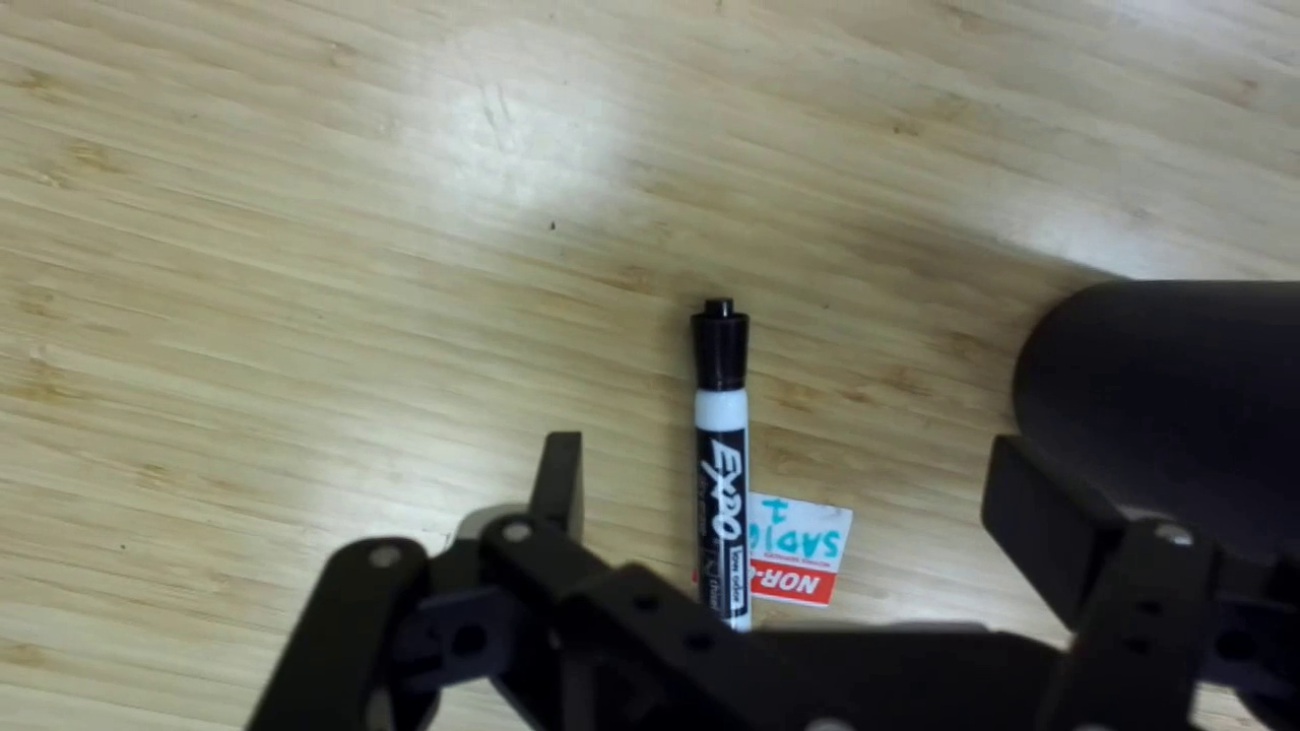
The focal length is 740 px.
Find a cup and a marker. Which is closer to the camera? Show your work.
Cup: pixel (1167, 397), depth: about 19.3 cm
Marker: pixel (722, 467), depth: about 23.9 cm
Depths: 19.3 < 23.9
Answer: cup
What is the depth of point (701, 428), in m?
0.24
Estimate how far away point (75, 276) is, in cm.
22.9
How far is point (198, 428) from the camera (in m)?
0.24
